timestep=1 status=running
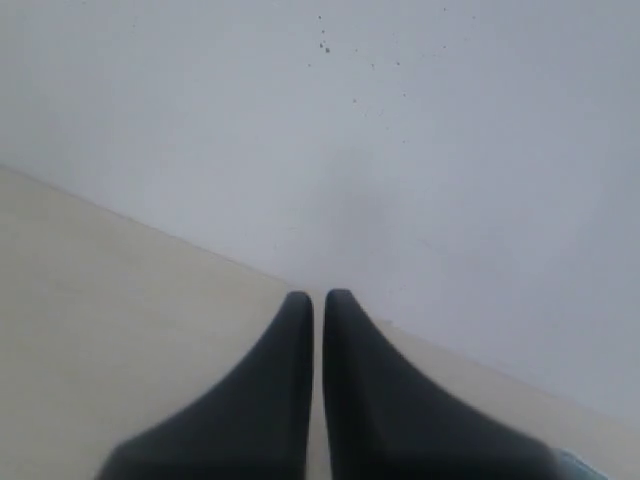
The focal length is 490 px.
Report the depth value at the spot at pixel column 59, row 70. approx. 58.6 centimeters
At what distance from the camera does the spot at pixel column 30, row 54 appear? approx. 57.6 centimeters
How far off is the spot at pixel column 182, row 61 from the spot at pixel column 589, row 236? approx. 62.7 centimeters
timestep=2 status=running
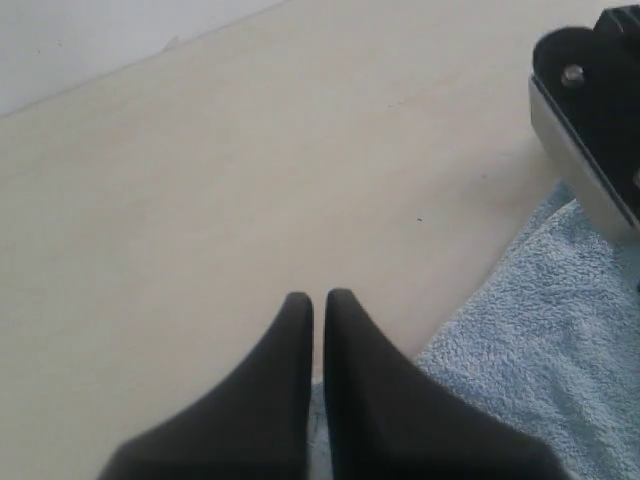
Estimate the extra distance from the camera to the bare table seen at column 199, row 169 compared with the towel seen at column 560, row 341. approx. 11.9 centimeters
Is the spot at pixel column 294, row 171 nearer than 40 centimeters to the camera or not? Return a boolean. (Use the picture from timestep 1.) false
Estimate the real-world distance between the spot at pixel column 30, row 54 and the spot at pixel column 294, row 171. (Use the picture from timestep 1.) approx. 33.8 centimeters
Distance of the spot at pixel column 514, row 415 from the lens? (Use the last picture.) approx. 28.1 centimeters
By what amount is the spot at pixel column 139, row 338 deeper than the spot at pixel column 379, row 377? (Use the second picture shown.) approx. 24.3 centimeters
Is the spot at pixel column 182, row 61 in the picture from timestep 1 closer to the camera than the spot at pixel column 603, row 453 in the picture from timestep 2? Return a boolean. false
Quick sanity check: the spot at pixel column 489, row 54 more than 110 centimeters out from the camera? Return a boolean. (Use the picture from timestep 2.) false
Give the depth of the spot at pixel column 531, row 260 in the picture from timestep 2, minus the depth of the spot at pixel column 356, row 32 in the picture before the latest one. -27.0 centimeters
